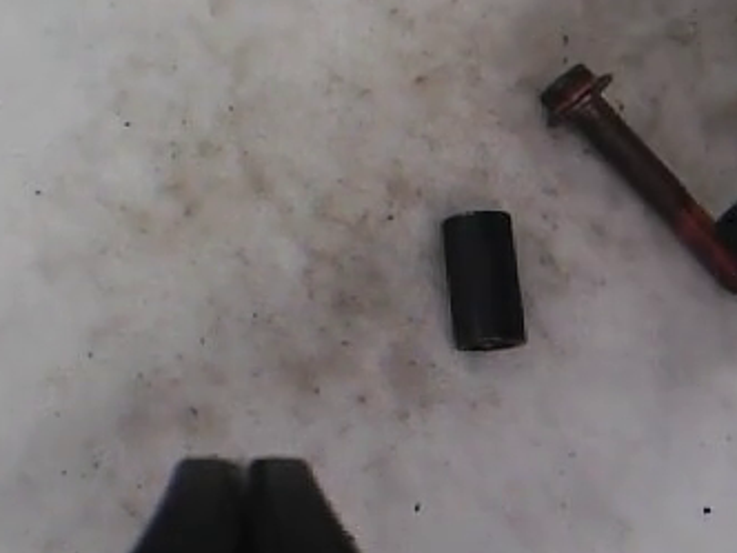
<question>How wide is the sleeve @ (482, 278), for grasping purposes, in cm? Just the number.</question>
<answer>1.8</answer>
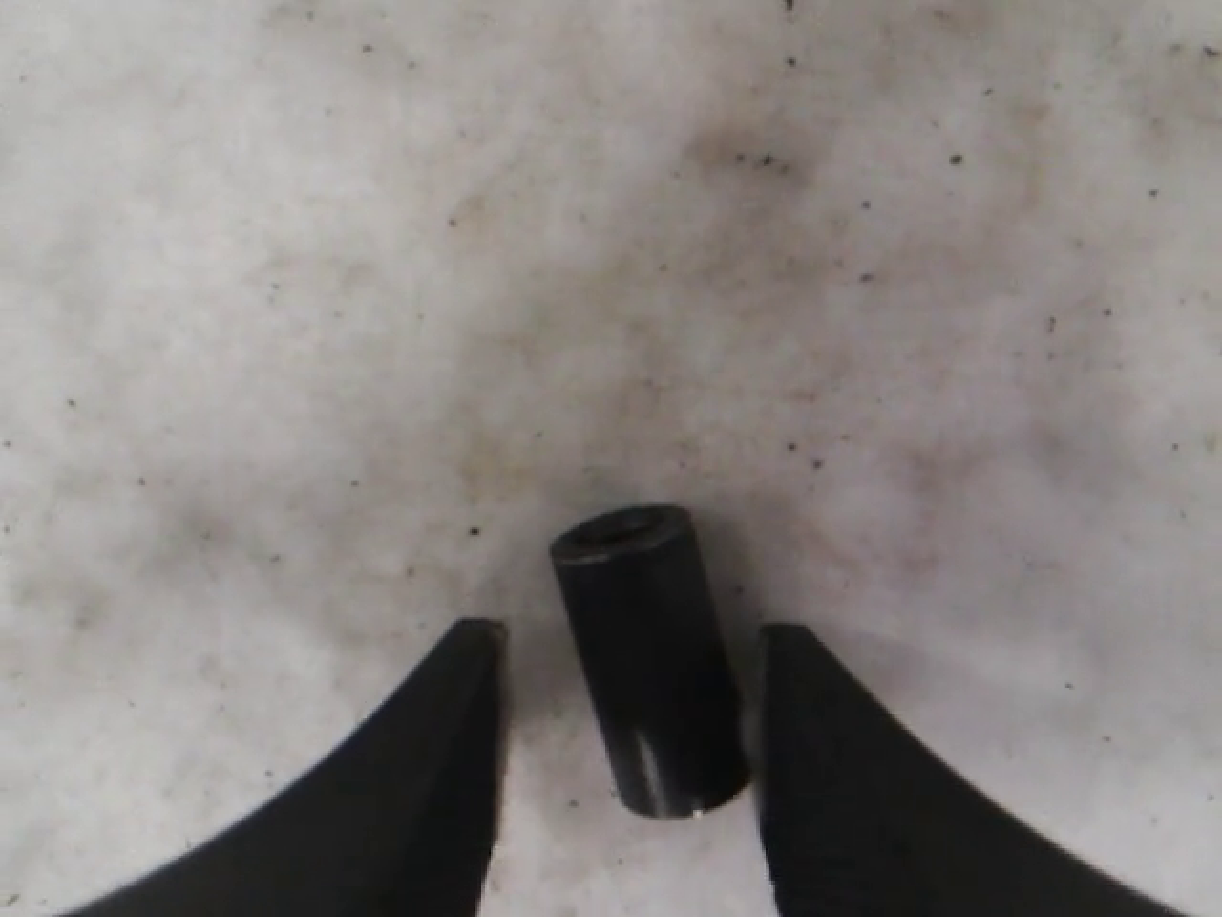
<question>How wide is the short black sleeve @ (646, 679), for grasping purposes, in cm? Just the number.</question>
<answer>1.8</answer>
